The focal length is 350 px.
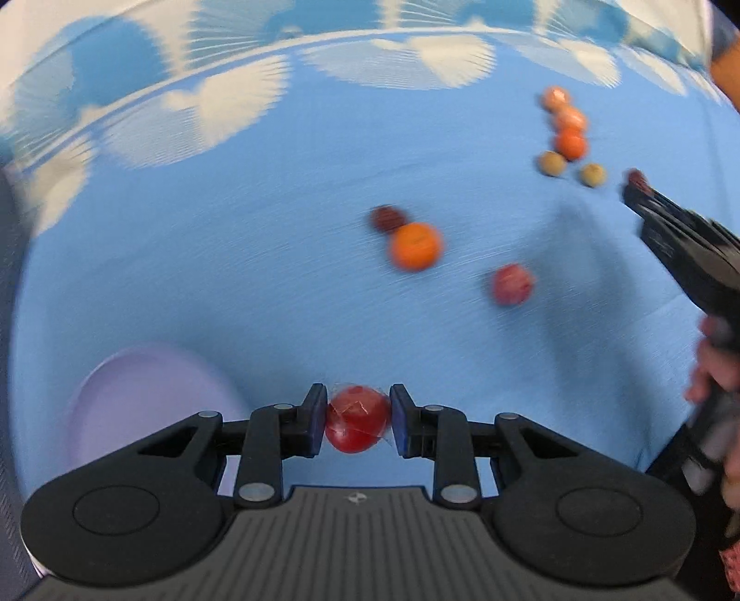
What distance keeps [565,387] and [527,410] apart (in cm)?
3.8

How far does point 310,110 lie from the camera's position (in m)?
0.34

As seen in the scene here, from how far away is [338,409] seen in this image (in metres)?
0.14

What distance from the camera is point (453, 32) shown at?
0.40 metres

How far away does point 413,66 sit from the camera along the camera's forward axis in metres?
0.37

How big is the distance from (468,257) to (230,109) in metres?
0.34

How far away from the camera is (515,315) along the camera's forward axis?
9.87 inches

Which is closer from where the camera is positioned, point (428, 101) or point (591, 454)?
point (591, 454)

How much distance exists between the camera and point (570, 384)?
0.23 m

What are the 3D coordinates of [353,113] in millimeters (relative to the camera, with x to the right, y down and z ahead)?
(-8, -217, 337)

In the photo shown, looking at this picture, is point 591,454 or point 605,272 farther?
point 605,272

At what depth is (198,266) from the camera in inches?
11.07

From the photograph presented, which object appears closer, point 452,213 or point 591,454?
point 591,454

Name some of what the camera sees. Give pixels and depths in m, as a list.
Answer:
- wrapped red fruit (356, 418): 0.138 m
- plate (138, 402): 0.230 m

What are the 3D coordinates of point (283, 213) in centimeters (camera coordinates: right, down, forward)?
(-6.9, -8.5, 29.5)

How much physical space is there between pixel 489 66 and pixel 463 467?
50.5 cm

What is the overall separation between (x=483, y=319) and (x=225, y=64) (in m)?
0.46

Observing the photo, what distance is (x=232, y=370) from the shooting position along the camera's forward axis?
0.25 m
